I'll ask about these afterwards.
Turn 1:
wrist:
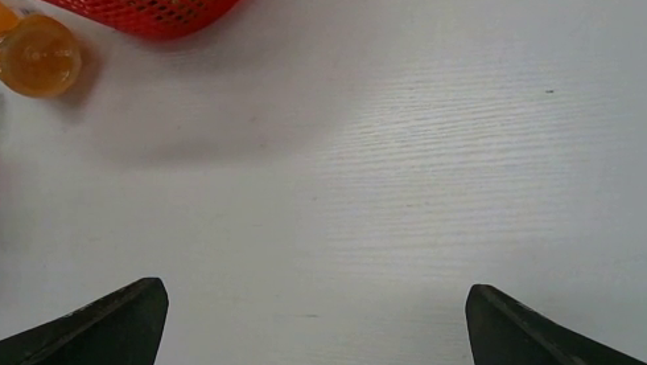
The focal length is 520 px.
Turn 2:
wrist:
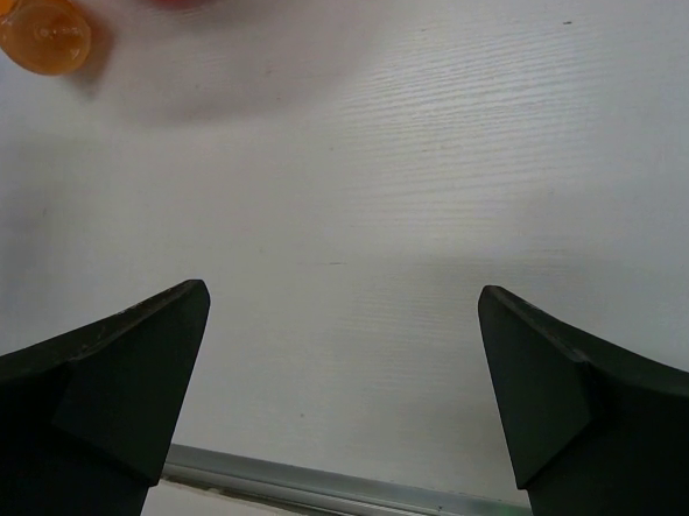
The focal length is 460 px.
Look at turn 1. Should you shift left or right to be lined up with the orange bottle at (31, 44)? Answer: Left, that's it.
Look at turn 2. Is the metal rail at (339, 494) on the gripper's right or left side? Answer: My answer: left.
